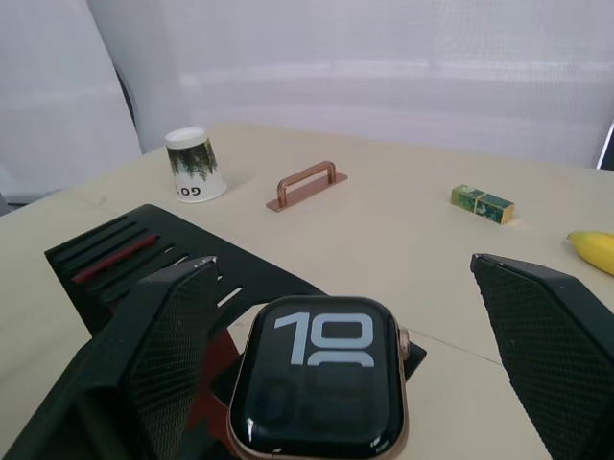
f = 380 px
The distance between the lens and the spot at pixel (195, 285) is 9 centimetres.
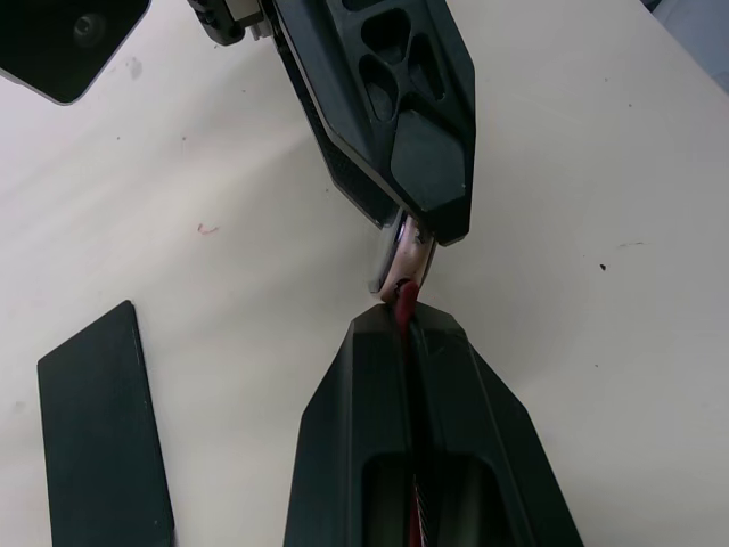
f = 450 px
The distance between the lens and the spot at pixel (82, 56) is 10 centimetres.
